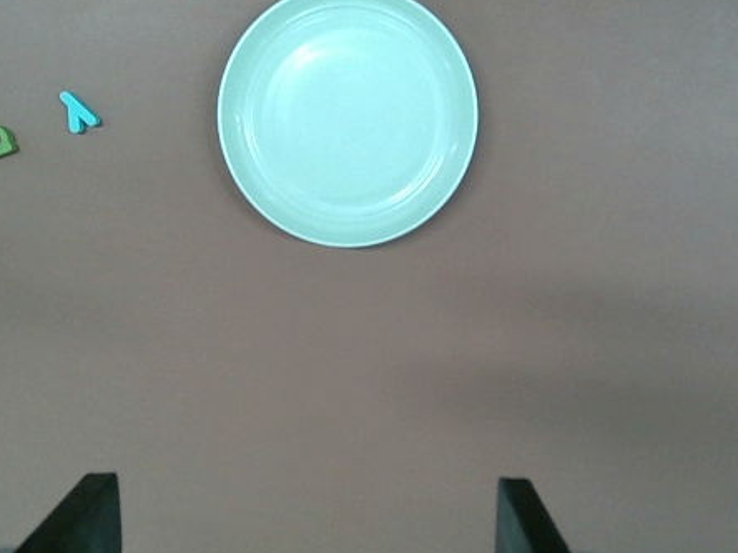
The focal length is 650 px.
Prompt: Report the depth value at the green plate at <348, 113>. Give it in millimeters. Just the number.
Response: 505

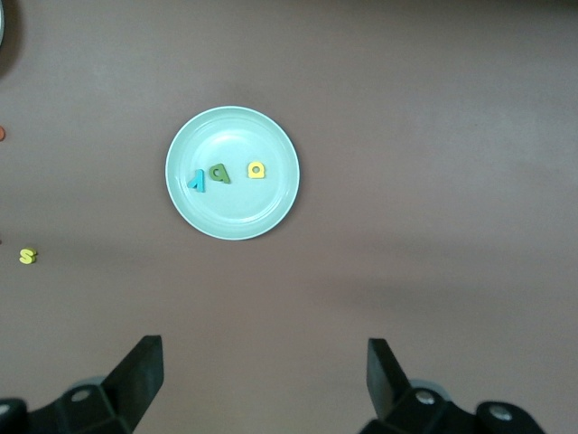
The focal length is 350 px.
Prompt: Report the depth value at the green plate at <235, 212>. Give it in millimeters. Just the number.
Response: 549

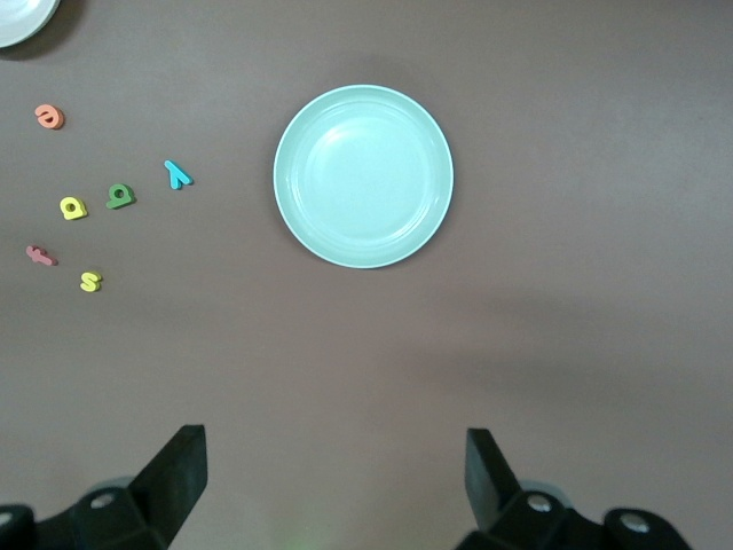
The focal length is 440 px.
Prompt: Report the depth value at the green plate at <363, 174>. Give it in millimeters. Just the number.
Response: 507

